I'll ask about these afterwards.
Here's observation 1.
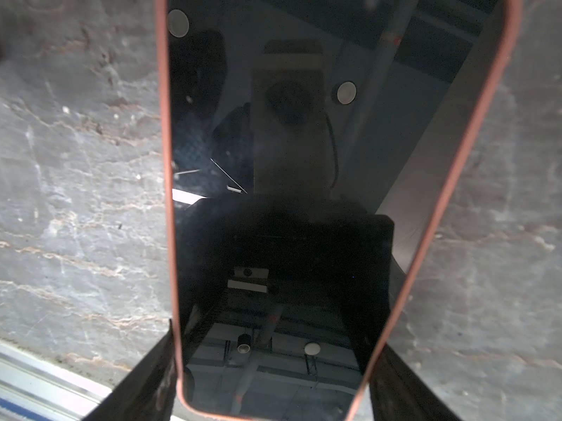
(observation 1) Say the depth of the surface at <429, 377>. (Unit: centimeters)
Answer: It's about 9.9 centimetres away.
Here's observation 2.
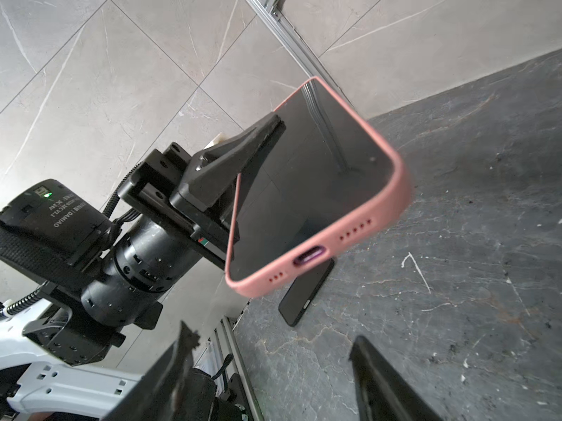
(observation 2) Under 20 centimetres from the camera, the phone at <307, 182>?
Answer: yes
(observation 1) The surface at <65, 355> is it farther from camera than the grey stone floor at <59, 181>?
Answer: yes
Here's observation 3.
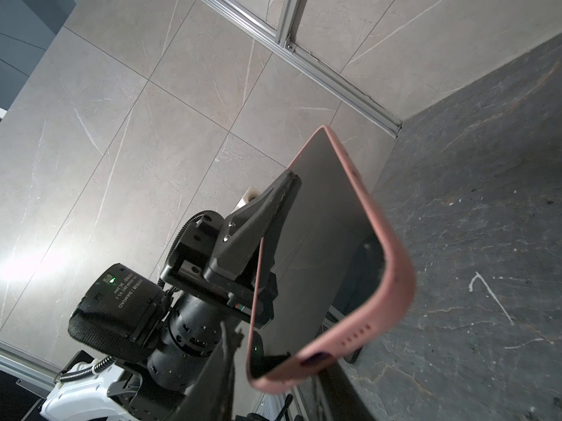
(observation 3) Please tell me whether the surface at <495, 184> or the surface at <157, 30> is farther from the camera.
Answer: The surface at <157, 30> is the farther one.
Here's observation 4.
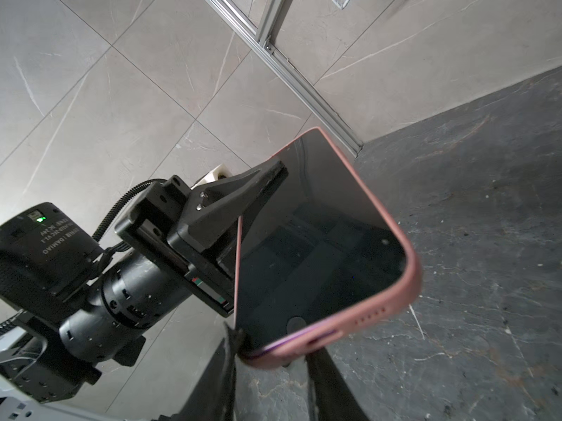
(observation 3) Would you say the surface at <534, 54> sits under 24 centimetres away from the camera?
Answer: no
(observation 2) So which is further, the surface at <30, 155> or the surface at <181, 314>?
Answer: Farther: the surface at <181, 314>
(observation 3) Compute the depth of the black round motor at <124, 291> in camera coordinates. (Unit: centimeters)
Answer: 19.0 centimetres, roughly.
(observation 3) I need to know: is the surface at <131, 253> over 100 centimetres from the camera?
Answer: no
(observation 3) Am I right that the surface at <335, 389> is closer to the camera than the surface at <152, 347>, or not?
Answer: yes
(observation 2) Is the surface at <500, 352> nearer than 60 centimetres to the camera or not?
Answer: yes
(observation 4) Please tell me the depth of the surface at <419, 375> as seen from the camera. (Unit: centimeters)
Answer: Close to 25.7 centimetres.
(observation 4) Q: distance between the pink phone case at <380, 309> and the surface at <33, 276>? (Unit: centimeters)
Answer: About 19.4 centimetres apart.
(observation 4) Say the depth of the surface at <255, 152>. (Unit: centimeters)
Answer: I'd say 70.1 centimetres.
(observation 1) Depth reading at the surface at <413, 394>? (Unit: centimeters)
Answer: It's about 6.4 centimetres away.
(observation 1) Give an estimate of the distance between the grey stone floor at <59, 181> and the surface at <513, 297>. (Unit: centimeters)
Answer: roughly 16.9 centimetres
